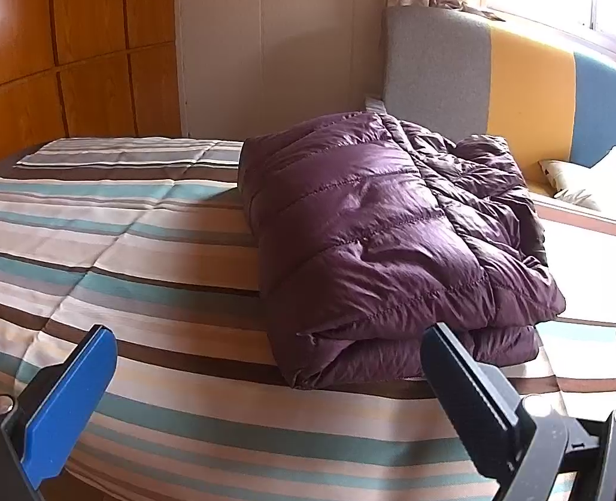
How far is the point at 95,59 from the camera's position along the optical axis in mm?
962

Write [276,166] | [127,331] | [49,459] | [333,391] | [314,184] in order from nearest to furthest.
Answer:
[49,459] < [333,391] < [127,331] < [314,184] < [276,166]

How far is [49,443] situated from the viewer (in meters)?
0.059

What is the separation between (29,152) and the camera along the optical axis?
0.666 metres

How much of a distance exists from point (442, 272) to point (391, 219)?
0.064 meters

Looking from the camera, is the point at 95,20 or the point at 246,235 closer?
the point at 246,235

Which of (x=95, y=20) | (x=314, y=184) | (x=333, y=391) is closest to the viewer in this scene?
(x=333, y=391)

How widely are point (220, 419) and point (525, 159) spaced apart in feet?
4.295

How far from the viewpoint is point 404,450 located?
214mm

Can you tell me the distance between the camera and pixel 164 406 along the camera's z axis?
0.774 feet

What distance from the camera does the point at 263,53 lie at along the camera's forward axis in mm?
1411

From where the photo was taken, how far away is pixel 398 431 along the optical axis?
8.91 inches

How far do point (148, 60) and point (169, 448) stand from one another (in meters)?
1.503

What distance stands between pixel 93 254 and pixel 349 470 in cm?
35.5

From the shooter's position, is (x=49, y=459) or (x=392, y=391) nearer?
(x=49, y=459)

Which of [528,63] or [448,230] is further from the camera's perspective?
[528,63]

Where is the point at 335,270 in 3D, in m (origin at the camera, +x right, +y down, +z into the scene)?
(0.019, 0.014, 0.253)

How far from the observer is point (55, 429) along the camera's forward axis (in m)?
0.063

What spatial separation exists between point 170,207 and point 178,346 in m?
0.248

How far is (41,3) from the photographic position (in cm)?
64.6

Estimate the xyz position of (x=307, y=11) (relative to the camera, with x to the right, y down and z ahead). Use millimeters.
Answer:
(24, -970, 1278)

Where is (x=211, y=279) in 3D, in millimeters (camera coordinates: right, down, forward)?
(-96, 30, 359)

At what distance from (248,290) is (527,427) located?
0.305 m
